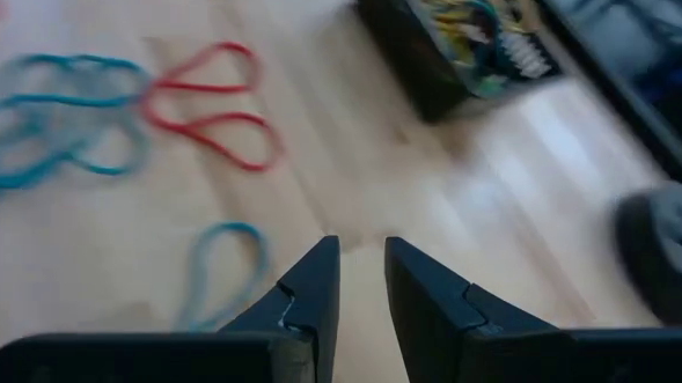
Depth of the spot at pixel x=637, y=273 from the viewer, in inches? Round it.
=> Somewhere near 11 in.
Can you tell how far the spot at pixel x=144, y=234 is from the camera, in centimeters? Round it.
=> It's roughly 16 cm from the lens.
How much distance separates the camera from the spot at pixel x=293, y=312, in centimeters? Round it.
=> 6 cm from the camera.
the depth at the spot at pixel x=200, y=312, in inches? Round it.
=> Maybe 6 in.
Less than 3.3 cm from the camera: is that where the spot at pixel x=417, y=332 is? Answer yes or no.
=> no
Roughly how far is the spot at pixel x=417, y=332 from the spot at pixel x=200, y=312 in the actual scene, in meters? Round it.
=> About 0.11 m.
